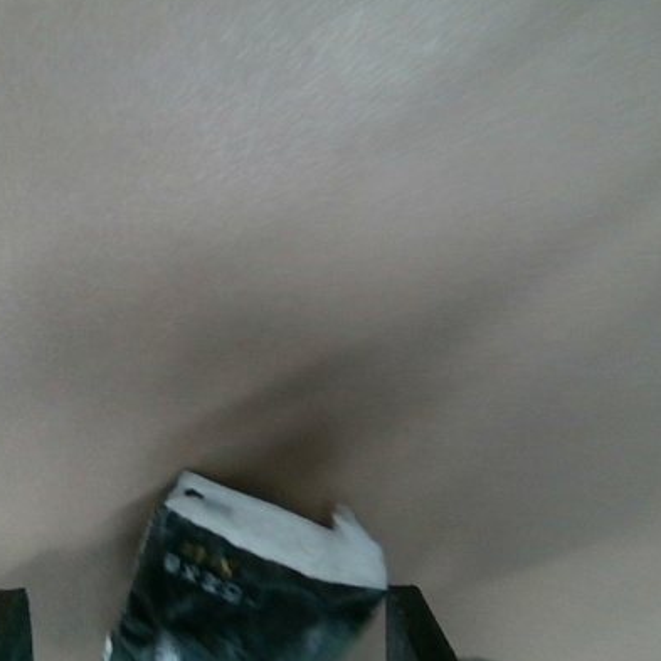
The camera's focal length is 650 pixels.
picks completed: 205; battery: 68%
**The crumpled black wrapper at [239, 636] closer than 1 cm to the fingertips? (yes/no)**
no

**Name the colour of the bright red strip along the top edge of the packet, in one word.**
White

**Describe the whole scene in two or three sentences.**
A dark, shiny packet with a torn white top edge and some small printed characters lies at the bottom of the view, between two dark gripper fingers. The rest of the picture is a plain greyish-beige surface with soft shadows spreading across it.

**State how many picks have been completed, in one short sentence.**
205 picks have been completed.

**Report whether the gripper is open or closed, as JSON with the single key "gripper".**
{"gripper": "open"}

